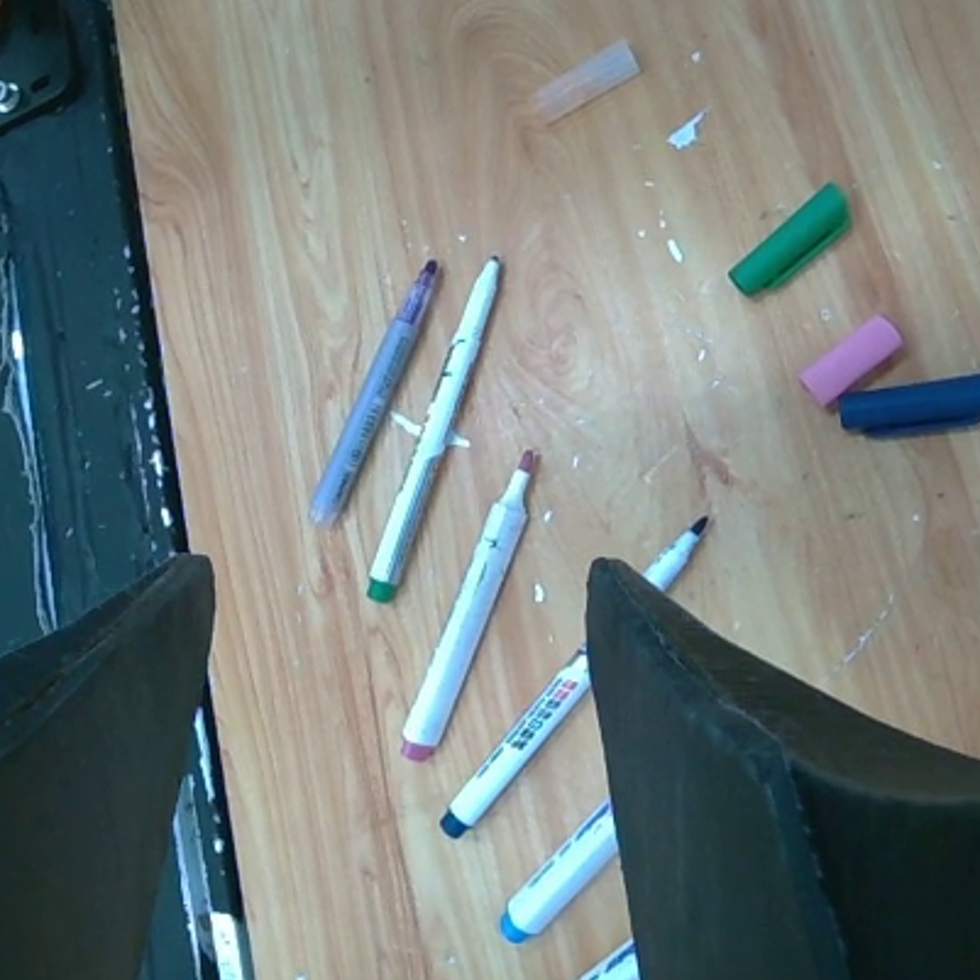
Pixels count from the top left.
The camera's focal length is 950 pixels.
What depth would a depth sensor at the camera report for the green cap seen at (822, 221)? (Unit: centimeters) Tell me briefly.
29.8 centimetres or so.
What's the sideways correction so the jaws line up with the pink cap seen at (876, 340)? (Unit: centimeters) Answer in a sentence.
It comes to 13.9 centimetres to the right.
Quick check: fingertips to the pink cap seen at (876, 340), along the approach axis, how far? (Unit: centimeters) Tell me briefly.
Close to 13.1 centimetres.
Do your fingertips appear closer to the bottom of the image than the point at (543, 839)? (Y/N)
N.
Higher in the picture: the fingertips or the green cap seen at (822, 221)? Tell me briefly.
The green cap seen at (822, 221) is higher in the picture.
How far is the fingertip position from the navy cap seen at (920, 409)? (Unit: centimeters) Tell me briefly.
20.0 centimetres, roughly.
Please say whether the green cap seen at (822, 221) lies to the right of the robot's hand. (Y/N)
Y.
